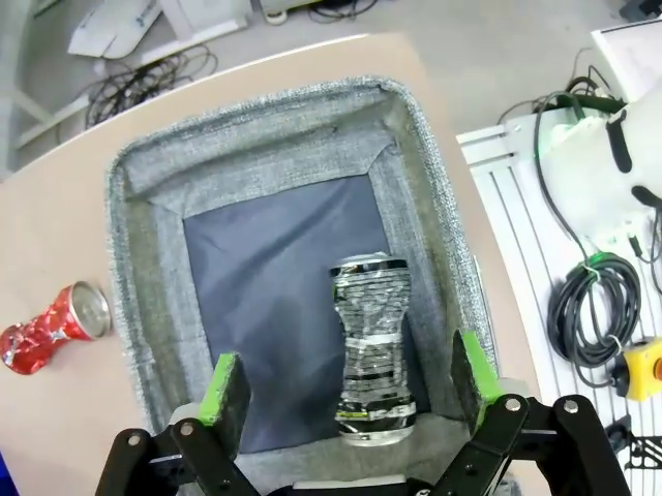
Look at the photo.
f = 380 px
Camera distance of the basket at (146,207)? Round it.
0.28 meters.
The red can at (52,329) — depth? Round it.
0.25 meters from the camera.
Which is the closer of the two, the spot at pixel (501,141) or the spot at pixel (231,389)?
The closer one is the spot at pixel (231,389).
